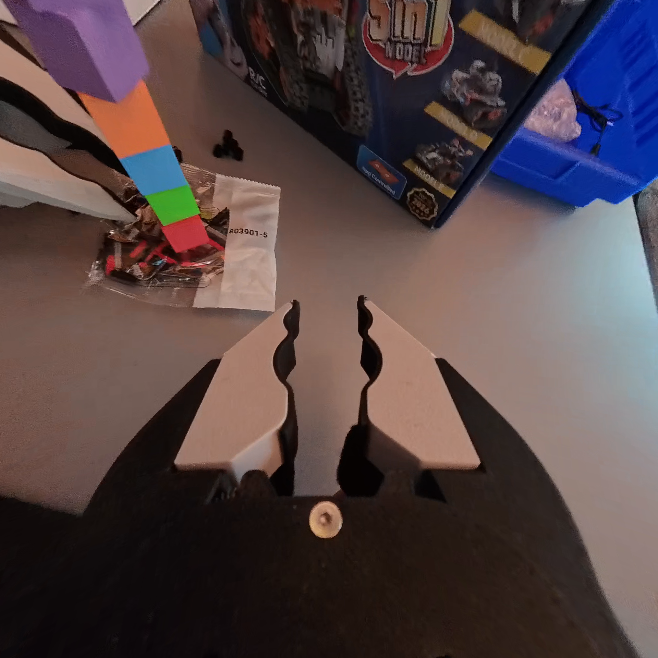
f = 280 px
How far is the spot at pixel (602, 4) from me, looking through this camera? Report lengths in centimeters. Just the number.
11.2
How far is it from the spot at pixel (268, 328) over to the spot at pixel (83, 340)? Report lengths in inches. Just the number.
6.0
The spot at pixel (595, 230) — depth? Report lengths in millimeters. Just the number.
291
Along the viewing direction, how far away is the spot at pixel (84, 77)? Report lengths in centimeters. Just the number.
10.4
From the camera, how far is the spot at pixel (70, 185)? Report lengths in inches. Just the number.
6.1
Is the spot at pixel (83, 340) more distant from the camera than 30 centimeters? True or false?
false
